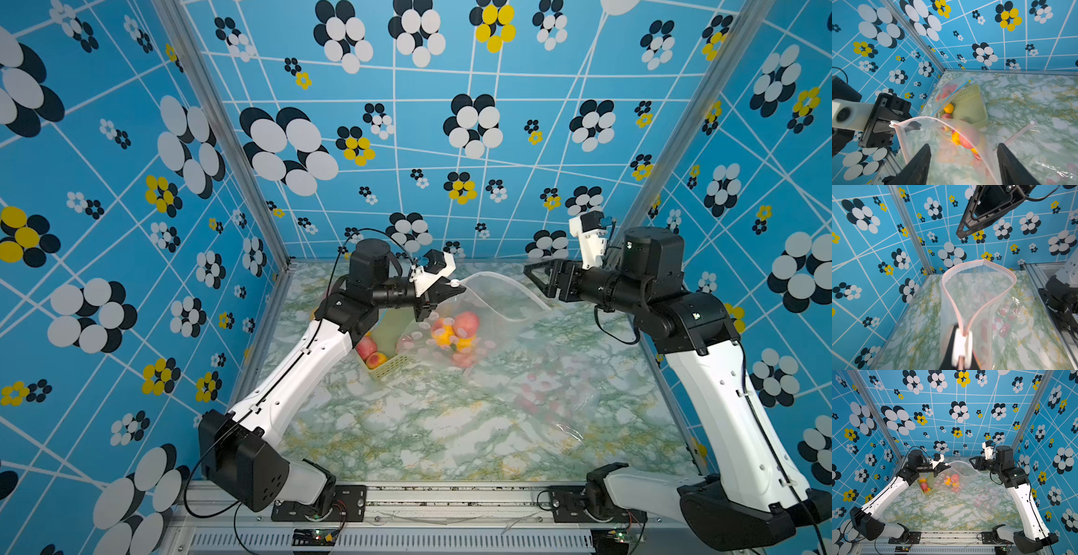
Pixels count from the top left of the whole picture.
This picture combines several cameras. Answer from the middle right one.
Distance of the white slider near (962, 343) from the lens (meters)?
It's about 0.074 m away.
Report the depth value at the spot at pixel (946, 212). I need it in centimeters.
The depth is 60.0 cm.
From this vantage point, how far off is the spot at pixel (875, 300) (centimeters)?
It's roughly 50.0 cm from the lens.
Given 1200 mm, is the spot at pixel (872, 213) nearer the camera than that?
yes
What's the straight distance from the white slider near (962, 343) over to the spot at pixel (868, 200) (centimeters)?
roughly 67.3 cm
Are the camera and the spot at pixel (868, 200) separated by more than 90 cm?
no
